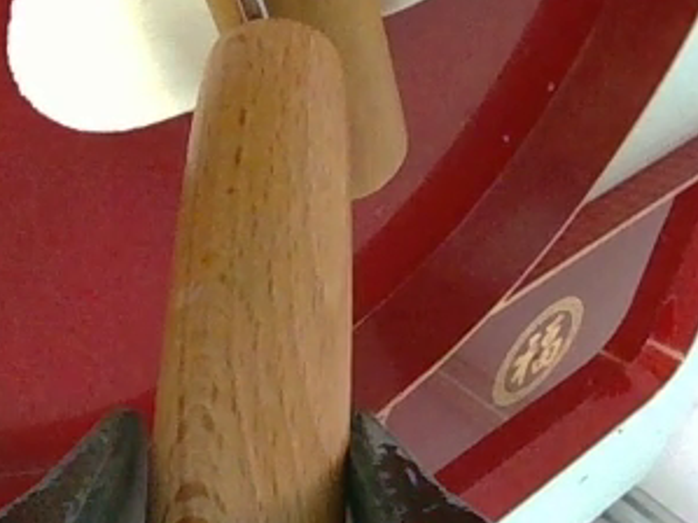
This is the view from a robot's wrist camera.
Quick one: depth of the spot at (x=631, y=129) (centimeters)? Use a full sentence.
Relative to the camera, the spot at (x=631, y=129) sits at a depth of 31.0 cm.

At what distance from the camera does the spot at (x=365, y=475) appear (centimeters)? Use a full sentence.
The range from the camera to the spot at (x=365, y=475) is 11.3 cm.

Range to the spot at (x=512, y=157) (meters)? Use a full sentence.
In this image, the depth of the spot at (x=512, y=157) is roughly 0.319 m.

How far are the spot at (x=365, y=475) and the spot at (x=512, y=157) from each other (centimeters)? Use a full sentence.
The distance from the spot at (x=365, y=475) to the spot at (x=512, y=157) is 21.8 cm.

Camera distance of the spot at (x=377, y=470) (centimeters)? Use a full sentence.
Along the camera's viewing axis, the spot at (x=377, y=470) is 11.3 cm out.

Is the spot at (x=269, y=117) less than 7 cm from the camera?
nope

